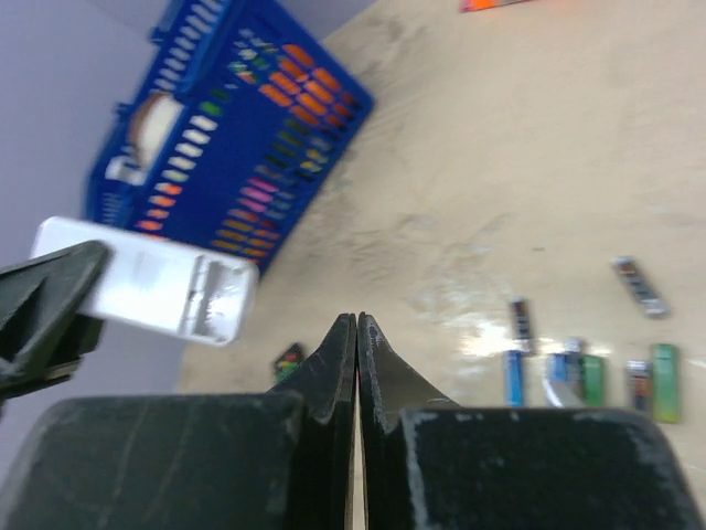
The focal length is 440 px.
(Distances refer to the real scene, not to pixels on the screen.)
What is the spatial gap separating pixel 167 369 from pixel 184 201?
1.244 feet

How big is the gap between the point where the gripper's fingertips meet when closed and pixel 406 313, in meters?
0.256

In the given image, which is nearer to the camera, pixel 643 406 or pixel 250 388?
pixel 643 406

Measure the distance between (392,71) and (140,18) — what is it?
18.87 inches

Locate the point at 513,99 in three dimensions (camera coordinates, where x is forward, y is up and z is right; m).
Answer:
(0.383, 0.152, 0.135)

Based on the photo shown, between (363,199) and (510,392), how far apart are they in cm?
27.4

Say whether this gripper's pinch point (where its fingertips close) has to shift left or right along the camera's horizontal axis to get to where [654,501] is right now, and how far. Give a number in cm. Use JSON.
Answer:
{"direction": "right", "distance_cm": 2.1}

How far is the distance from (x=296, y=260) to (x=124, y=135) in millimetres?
339

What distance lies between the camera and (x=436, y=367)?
0.362 meters

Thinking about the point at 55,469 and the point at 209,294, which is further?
the point at 209,294

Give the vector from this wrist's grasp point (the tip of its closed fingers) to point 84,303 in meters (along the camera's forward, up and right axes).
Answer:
(0.105, -0.001, -0.163)

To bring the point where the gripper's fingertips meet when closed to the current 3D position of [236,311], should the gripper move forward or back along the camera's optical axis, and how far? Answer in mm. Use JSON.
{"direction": "forward", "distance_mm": 108}

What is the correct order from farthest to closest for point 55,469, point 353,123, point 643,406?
point 353,123, point 643,406, point 55,469

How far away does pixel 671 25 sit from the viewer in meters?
0.302

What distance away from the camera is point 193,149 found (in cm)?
45.1

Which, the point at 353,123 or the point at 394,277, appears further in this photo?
the point at 353,123

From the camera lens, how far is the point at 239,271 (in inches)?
10.23

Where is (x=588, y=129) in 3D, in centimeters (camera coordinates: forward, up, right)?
(32.4, 10.7, 17.1)

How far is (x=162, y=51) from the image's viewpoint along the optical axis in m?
0.602

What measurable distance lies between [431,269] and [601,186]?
0.151 m

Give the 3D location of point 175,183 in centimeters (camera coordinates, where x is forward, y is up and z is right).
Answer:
(46.1, 9.4, -19.8)

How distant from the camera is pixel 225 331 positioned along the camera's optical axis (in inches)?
10.13

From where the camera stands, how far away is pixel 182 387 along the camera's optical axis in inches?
27.28

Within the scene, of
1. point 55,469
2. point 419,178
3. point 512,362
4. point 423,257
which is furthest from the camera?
point 419,178

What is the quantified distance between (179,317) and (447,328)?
0.692 ft

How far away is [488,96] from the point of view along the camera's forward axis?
405mm

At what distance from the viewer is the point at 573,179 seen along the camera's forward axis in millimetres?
322
